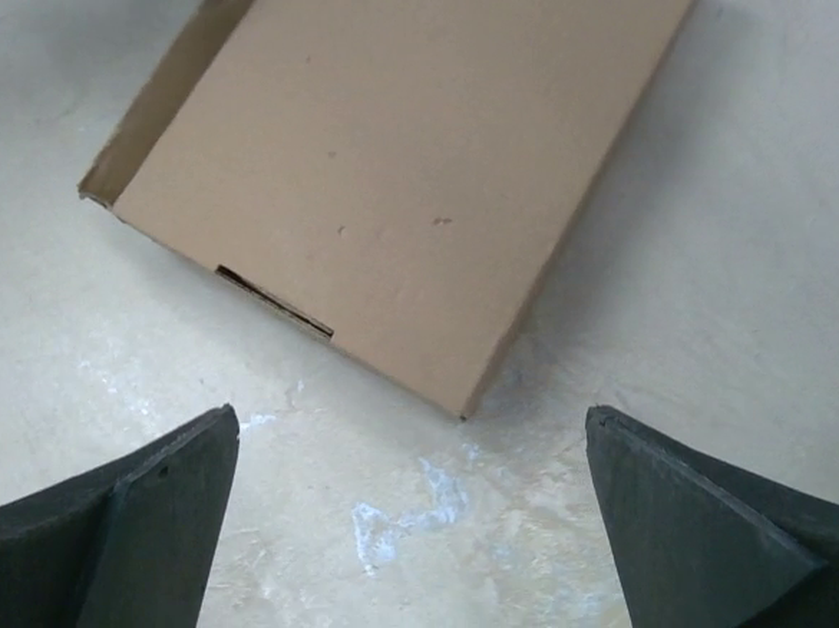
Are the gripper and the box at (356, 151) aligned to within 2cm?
No.
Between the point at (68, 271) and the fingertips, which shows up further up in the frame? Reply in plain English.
The point at (68, 271) is further up in the frame.
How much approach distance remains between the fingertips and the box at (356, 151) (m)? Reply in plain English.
To be level with the box at (356, 151), the gripper must still advance 0.146m.
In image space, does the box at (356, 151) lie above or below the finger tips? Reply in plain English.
The box at (356, 151) appears above the finger tips in the image.
